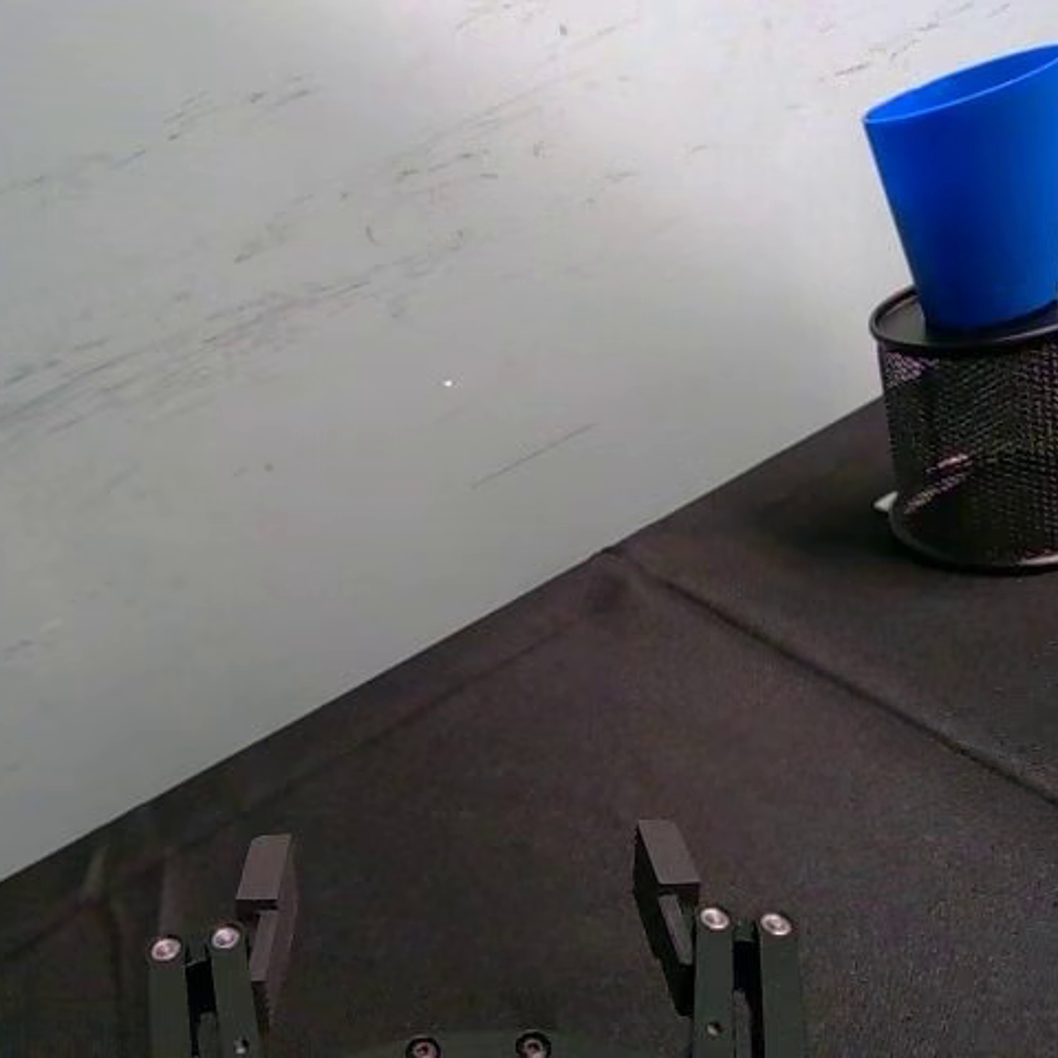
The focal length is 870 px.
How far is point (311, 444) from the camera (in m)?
0.678
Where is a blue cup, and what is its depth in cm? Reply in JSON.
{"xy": [968, 144], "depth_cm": 28.5}
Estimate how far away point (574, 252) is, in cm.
69.4
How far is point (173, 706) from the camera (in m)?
0.710
